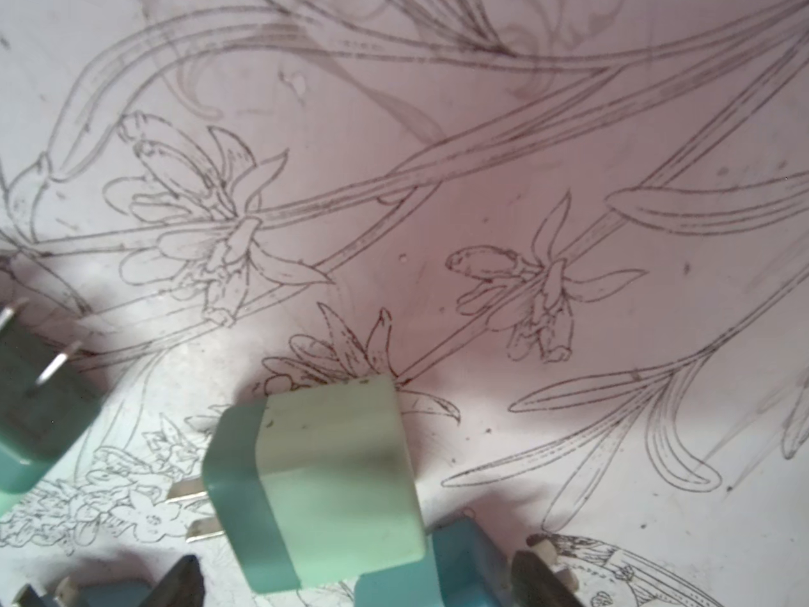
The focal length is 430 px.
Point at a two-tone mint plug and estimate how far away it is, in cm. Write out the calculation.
Location: (306, 482)
Endpoints: (213, 507), (409, 466)
Apparent span = sqrt((409 - 213)^2 + (507 - 466)^2) = 200 px
Actual span: about 4.5 cm
Depth = focal length * actual span / apparent span = 430 * 4.5 / 200 = 9.7 cm
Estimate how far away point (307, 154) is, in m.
0.094
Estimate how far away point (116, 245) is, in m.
0.101
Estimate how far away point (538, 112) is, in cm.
9.1
